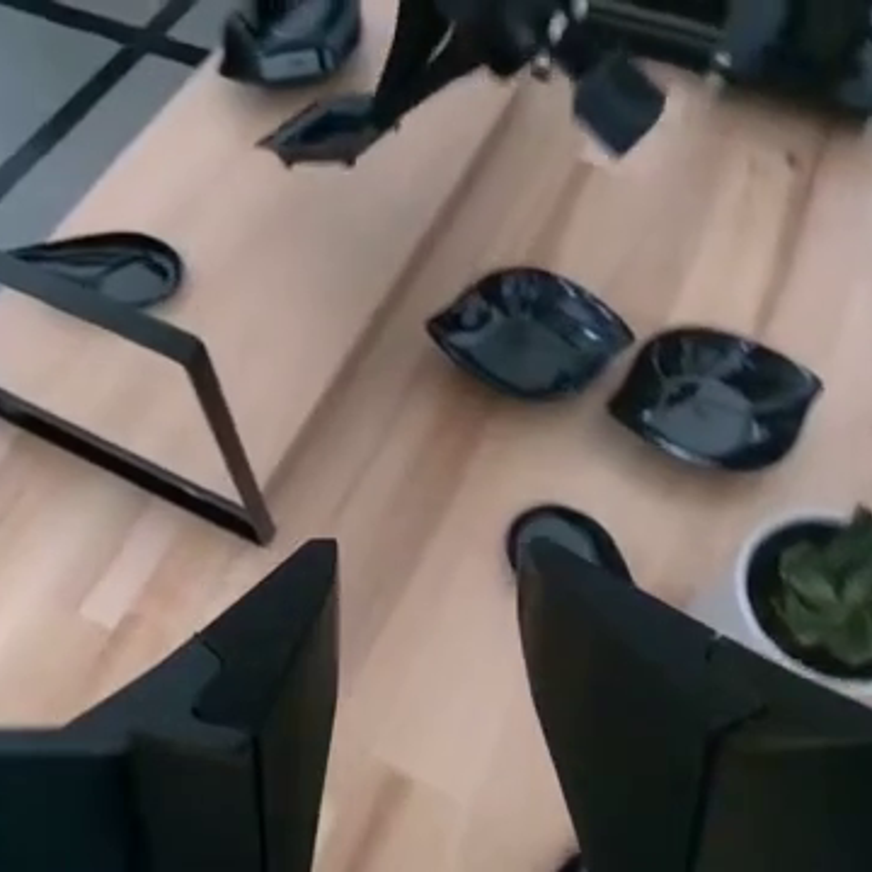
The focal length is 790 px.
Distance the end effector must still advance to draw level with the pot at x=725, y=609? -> Estimated 184 mm.
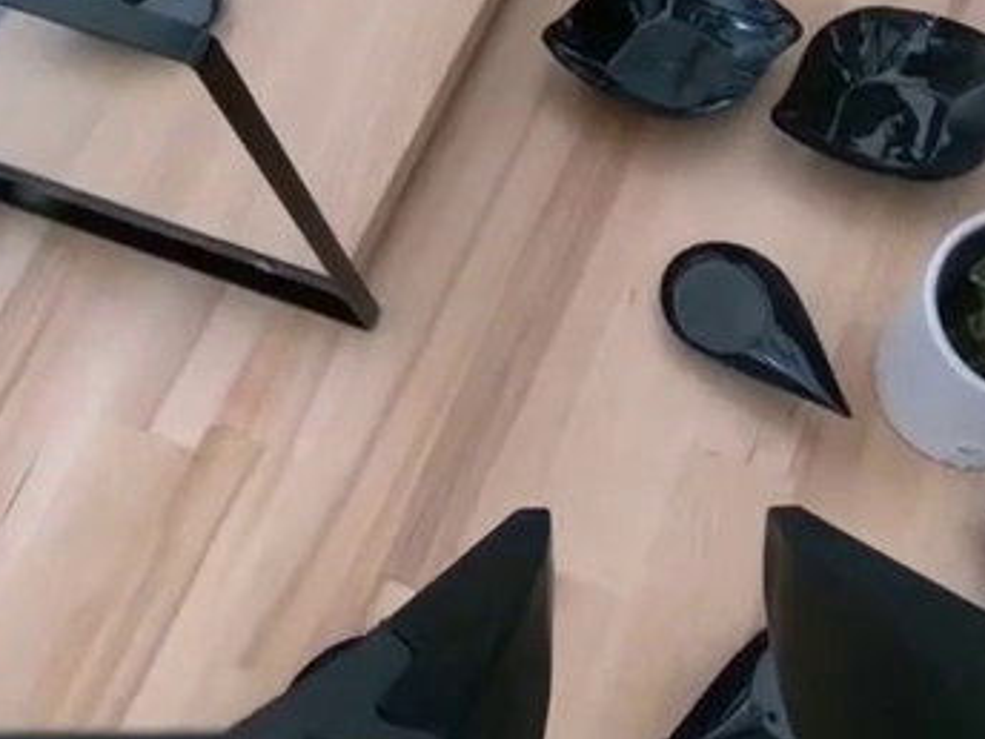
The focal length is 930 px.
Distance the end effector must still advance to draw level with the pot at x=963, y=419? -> Estimated 203 mm.
